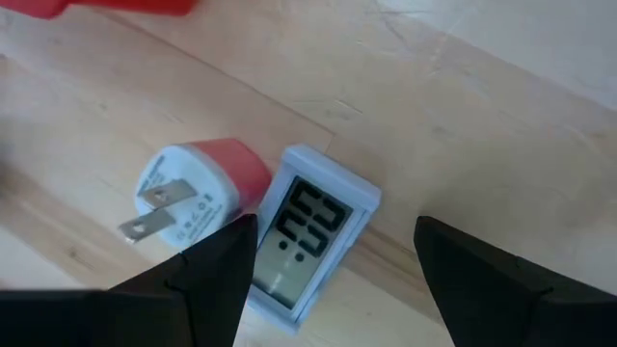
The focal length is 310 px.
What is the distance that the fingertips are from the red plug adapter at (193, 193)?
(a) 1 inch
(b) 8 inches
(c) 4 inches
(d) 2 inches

d

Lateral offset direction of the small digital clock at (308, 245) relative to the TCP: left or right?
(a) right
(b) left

b

